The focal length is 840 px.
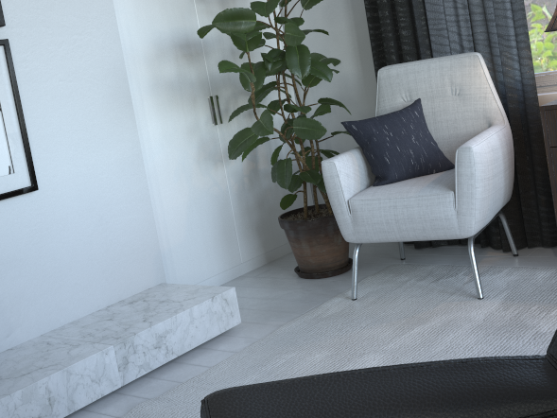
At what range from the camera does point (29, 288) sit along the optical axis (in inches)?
111

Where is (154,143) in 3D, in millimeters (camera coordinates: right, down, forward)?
(-509, -269, 3415)

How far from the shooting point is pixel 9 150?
108 inches

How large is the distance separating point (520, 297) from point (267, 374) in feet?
3.01

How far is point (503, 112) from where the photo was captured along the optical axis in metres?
3.28

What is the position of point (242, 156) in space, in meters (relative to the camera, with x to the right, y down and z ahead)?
(-0.15, -0.22, 3.53)

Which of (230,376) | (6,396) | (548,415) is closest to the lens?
(548,415)

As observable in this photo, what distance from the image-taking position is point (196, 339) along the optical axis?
2.89 m

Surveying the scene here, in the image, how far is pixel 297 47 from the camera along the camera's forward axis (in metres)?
3.30

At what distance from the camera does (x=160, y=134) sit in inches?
135

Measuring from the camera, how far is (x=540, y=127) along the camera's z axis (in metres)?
3.32

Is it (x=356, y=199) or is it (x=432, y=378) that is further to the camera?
(x=356, y=199)

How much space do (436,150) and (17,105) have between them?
5.08 ft

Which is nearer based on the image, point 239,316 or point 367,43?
point 239,316

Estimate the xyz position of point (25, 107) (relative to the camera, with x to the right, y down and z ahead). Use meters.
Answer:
(-0.87, -0.35, 2.81)

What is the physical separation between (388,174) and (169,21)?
115cm

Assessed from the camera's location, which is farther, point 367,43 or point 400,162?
point 367,43

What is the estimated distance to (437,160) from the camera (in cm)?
320

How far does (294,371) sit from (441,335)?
0.47 meters

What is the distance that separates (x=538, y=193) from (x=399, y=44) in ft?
2.78

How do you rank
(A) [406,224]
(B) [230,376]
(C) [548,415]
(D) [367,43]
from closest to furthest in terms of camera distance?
1. (C) [548,415]
2. (B) [230,376]
3. (A) [406,224]
4. (D) [367,43]

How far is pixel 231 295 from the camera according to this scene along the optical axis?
3.03m

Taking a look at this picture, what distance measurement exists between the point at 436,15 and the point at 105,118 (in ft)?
4.72
